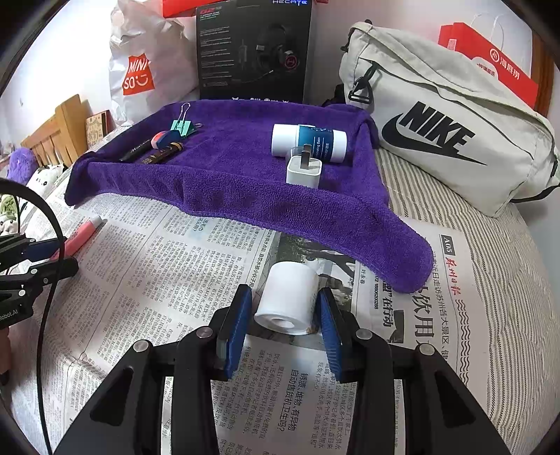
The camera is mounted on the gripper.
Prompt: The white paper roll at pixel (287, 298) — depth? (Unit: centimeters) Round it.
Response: Maybe 10 centimeters.

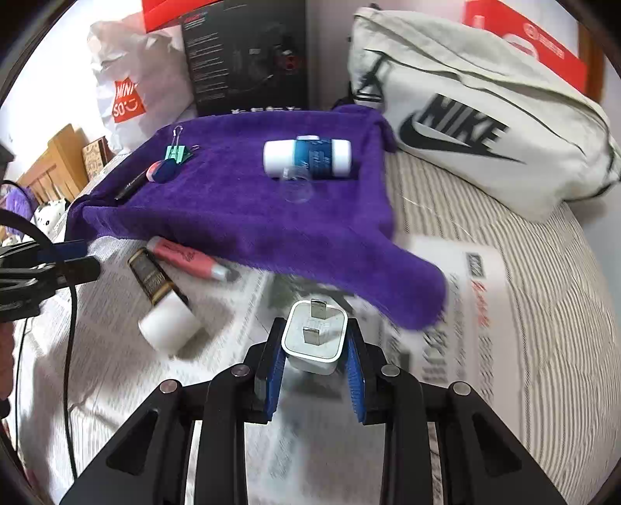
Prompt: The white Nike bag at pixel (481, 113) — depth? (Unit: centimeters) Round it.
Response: Maybe 15 centimeters.

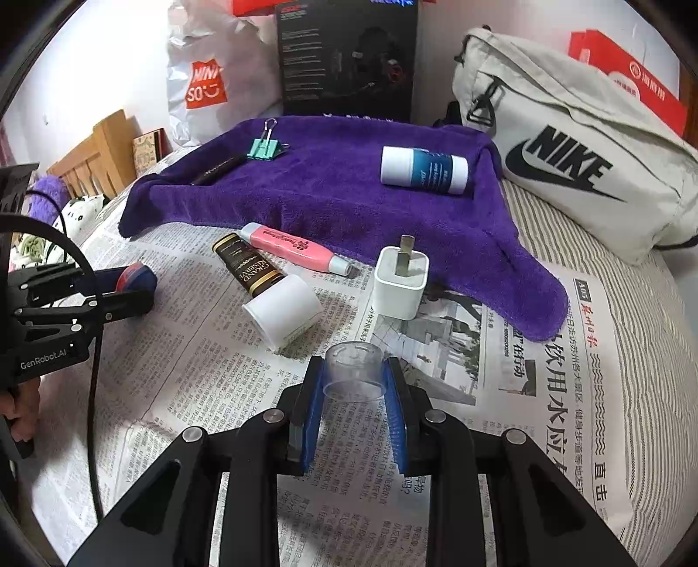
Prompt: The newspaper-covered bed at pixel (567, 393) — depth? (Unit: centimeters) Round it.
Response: Maybe 11 centimeters.

